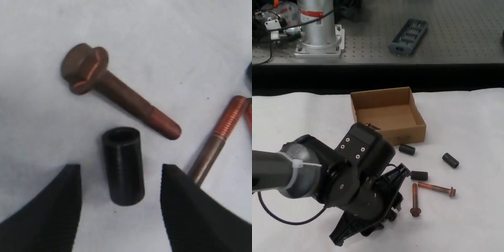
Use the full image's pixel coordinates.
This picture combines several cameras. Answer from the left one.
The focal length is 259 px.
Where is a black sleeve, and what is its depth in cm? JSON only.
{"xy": [123, 166], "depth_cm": 11.1}
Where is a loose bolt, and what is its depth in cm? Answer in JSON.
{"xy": [118, 92], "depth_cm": 10.4}
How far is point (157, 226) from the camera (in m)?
0.16
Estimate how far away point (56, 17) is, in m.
0.10
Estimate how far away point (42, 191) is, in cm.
9.1
